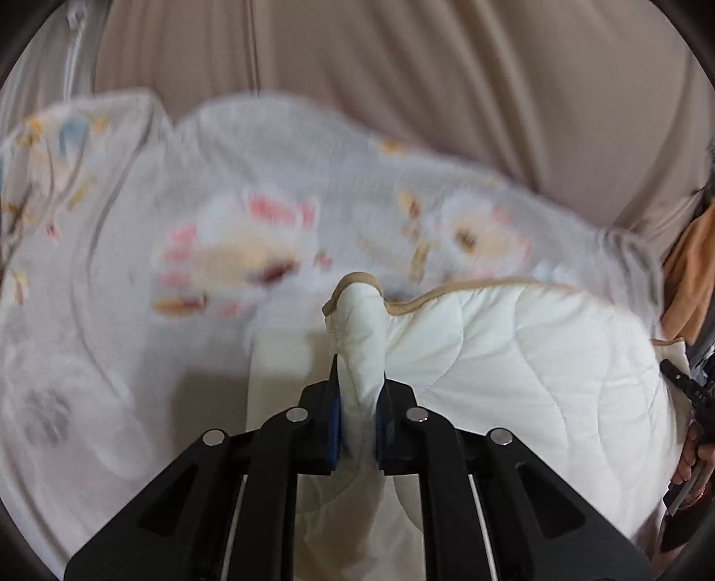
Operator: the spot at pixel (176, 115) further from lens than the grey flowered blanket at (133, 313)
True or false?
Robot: True.
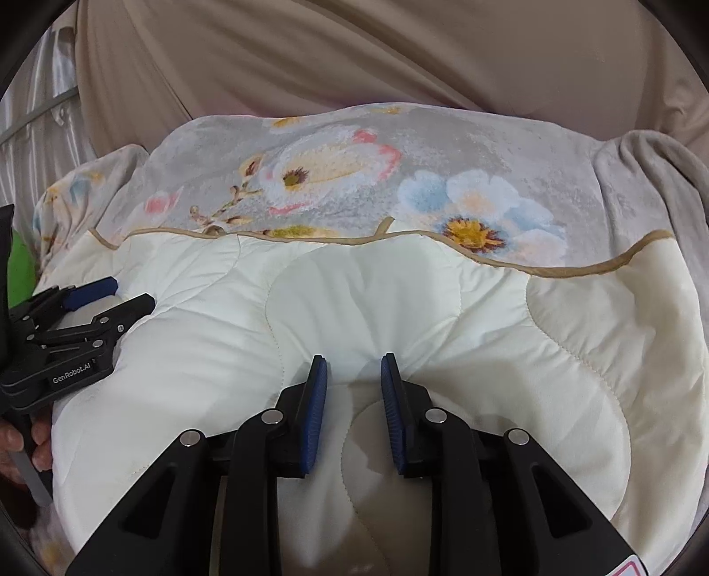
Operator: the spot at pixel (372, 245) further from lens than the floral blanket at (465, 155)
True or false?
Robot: False.
